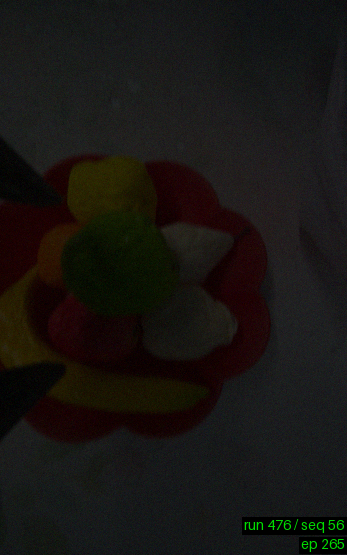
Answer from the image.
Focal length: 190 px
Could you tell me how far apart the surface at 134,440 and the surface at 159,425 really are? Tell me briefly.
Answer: About 0.068 meters, straight-line.
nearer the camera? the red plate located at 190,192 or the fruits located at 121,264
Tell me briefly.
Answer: The fruits is closer.
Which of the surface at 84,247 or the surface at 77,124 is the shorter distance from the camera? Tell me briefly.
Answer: The surface at 84,247, it seems.
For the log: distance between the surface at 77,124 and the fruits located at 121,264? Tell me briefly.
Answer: That's roughly 0.243 meters.
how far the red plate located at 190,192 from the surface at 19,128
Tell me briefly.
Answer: Around 0.214 meters.
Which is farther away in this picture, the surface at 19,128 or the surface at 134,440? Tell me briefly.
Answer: The surface at 19,128 is further.
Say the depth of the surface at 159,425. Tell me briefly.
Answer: Looks like 0.158 meters.
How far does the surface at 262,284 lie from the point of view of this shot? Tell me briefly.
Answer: That's 0.242 meters.
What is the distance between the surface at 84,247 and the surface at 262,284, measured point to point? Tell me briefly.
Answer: 0.202 meters or so.
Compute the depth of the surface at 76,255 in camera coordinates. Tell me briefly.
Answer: Somewhere near 0.113 meters.
